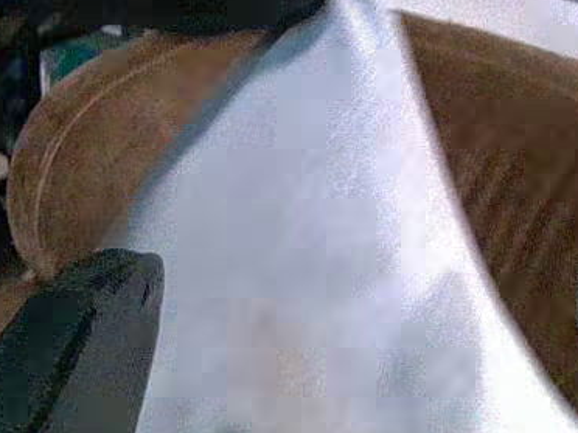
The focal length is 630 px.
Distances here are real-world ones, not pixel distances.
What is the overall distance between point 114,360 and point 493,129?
595mm

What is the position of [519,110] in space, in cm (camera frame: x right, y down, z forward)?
(22.9, -10.5, 61.6)

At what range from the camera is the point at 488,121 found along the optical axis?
2.055ft

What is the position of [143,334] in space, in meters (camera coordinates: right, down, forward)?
(-0.022, 0.018, 0.098)

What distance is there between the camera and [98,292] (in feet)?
0.266

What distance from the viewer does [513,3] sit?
886mm

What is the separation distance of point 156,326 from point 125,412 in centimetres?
2.2

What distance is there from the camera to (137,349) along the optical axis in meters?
0.093

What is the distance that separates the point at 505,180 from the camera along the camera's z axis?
23.82 inches

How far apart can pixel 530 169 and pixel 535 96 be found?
0.257ft

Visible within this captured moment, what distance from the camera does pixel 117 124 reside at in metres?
0.687

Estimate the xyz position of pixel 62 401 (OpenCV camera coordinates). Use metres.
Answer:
(-0.024, 0.019, 0.068)

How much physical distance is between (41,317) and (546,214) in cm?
56.8

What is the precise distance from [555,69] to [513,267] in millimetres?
216

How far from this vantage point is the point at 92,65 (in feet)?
2.366

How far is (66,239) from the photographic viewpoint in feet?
2.282

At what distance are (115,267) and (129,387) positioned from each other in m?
0.017

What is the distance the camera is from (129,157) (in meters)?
0.690
